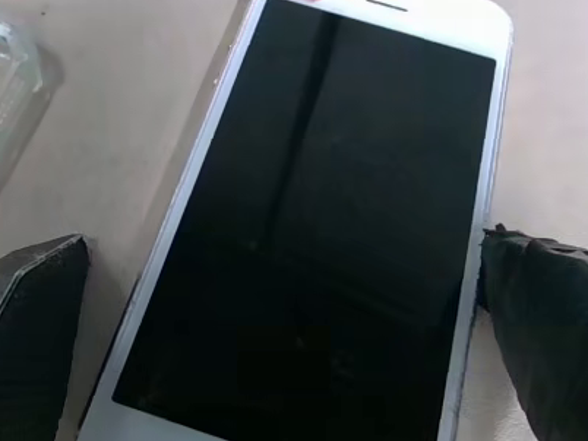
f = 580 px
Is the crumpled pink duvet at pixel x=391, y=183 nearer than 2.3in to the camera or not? This photo doesn't show any crumpled pink duvet.
